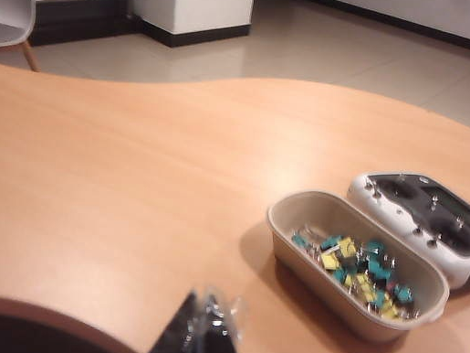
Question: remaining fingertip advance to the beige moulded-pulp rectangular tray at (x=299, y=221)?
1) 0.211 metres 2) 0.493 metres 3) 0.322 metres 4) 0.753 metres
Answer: 3

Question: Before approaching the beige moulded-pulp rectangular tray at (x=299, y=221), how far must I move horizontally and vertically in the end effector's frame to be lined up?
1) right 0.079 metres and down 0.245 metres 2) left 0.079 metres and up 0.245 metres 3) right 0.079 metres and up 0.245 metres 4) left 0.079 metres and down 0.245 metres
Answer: 1

